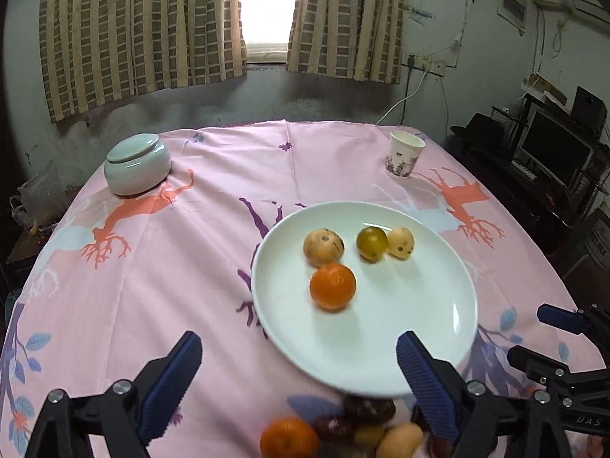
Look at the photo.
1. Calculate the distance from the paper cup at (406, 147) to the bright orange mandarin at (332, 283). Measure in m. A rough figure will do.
0.32 m
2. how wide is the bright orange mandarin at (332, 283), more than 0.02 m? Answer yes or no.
Yes
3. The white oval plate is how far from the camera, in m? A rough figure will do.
0.24 m
